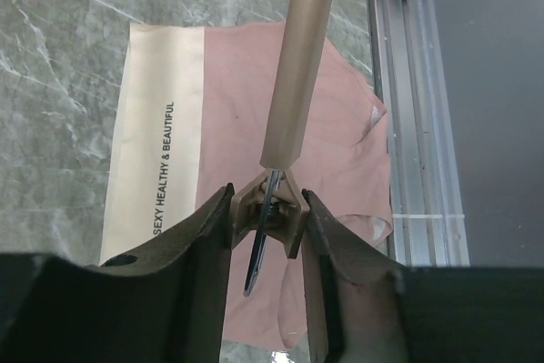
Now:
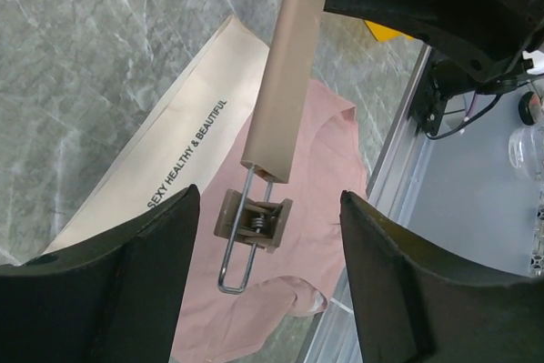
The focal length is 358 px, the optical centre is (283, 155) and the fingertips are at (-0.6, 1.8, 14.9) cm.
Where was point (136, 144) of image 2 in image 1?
[114, 189]
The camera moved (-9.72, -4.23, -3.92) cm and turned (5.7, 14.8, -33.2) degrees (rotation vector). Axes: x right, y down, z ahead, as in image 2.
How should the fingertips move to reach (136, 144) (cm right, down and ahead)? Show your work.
In image 1: (114, 189)
Lens distortion: small
Corrected for the turn = (114, 189) rotated by (-5.7, -14.8, 33.2) degrees = (-13, 87)
Disparity in x = -13 − 136 = -149 px
Pixels from centre = -13 − 283 = -296 px
Depth = (focal length × move right − pixels from centre × move ahead) ÷ disparity = (358 × (-9.72) − (-296) × (-3.92)) ÷ (-149) = (-3479.76 − 1160.32) ÷ (-149) = -4640.08 ÷ (-149) = 31.1 cm
Right of the camera = (x − centre x) × depth ÷ focal length = (136 − 283) × 31.1 ÷ 358 = -12.8 cm
Down from the camera = (y − centre y) × depth ÷ focal length = (144 − 155) × 31.1 ÷ 358 = -1.0 cm
Offset = (right, down, depth) − fingertips = (-12.8, -1.0, 31.1) − (-0.6, 1.8, 14.9) = (-12.2, -2.8, 16.2) cm
Is that point where the fingertips would close? no
